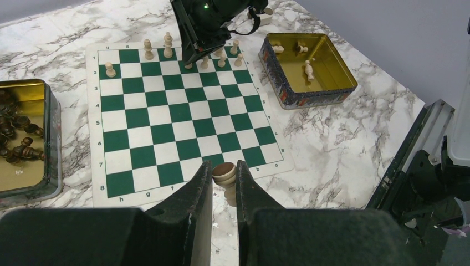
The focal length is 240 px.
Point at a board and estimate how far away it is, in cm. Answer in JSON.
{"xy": [177, 116], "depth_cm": 43.7}
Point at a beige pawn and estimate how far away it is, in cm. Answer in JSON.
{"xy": [110, 70], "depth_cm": 43.8}
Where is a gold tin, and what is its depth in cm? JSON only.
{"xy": [31, 177], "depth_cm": 33.2}
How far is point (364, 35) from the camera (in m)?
0.69
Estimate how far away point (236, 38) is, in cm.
57.8
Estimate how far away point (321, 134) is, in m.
0.50
